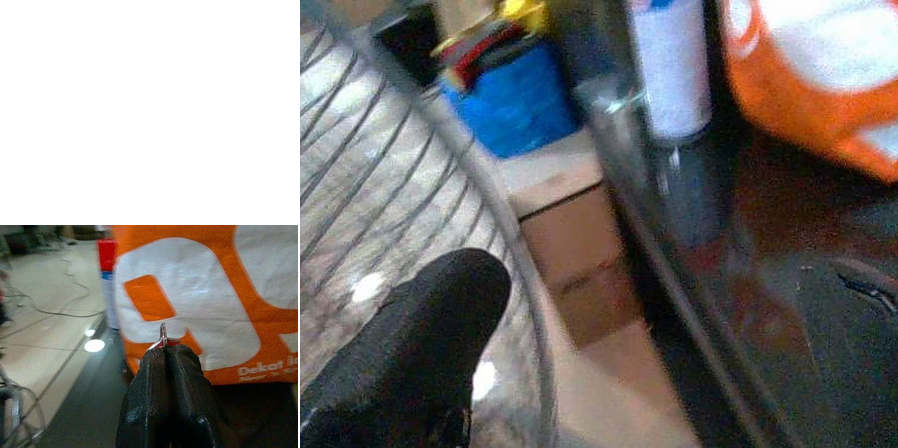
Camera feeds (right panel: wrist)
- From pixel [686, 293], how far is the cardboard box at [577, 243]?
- ~41.7 cm
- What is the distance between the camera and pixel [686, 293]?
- ~46.7 cm
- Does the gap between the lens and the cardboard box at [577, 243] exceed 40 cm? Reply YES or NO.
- YES
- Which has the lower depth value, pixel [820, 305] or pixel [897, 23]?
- Pixel [820, 305]
